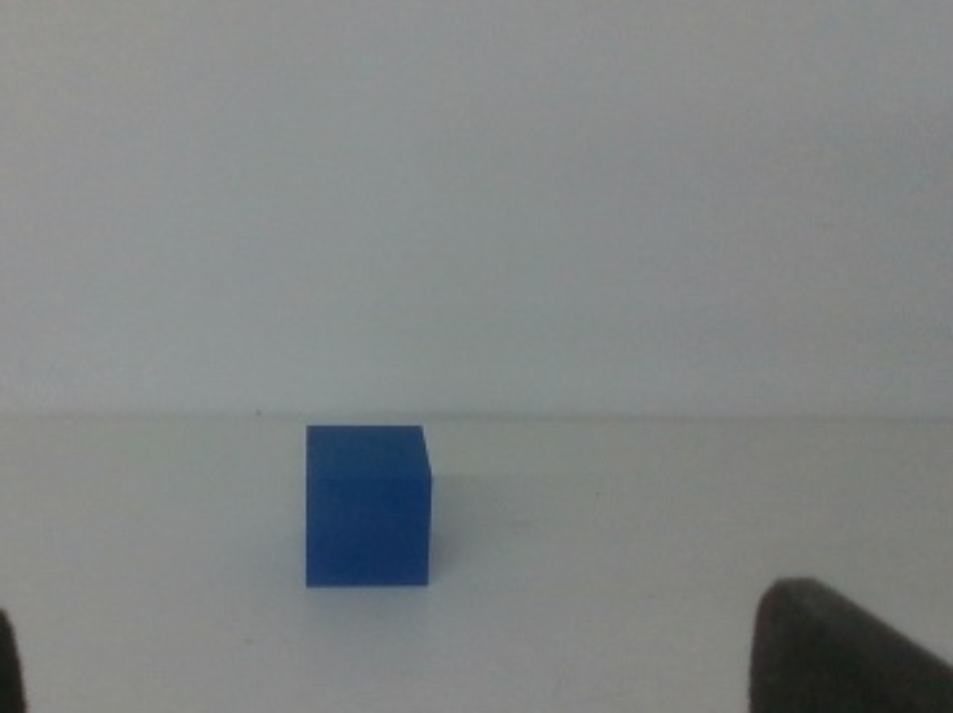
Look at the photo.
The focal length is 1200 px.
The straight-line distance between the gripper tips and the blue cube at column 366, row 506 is 14 inches.
